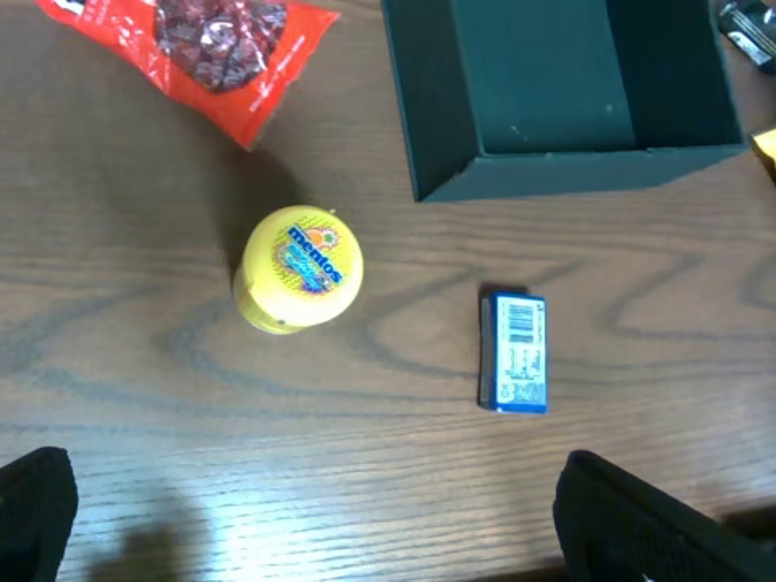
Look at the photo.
Q1. In the frame, is the yellow round tub located at (298, 269) to the right or to the left of the small blue box located at (513, 351)?
A1. left

Q2. To get to the yellow round tub located at (298, 269), does the red snack packet need to travel up or down in the frame?
A2. down

Q3. i want the small blue box located at (513, 351) where the red snack packet located at (201, 39) is. how far left/right, up/down and forward/back in camera terms? Measure in centimeters. No need to be exact. Use signs: + is right and down and forward.
A3. [-19, -19, -2]

Q4. Would you say the small blue box located at (513, 351) is wider than 6 centimeters? Yes or no?
A4. no

